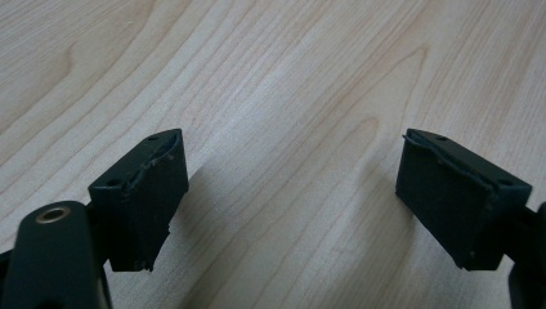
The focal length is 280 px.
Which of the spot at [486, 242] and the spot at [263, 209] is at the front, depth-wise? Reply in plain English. The spot at [486, 242] is closer.
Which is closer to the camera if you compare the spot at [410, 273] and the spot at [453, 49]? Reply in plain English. The spot at [410, 273] is closer.
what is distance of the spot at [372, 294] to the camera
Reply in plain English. 88 mm from the camera.
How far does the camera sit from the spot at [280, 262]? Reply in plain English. 92 mm.
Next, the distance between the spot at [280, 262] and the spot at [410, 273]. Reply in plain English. My estimate is 42 mm.
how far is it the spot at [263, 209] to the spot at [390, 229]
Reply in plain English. Somewhere around 45 mm.
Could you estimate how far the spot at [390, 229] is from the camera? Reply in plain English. The depth is 96 mm.
